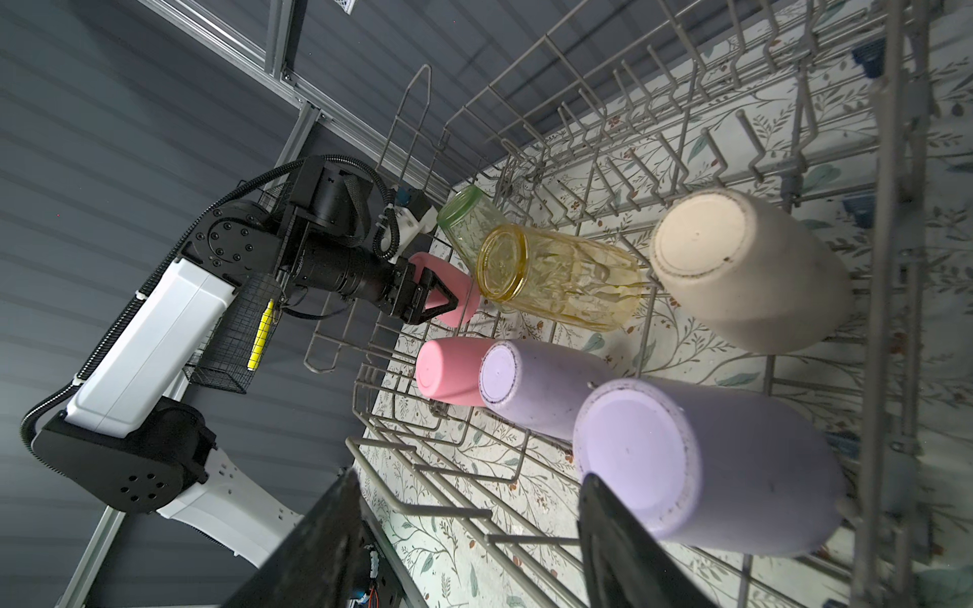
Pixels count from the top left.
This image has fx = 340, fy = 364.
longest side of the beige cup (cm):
11.0
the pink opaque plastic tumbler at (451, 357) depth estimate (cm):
35.7
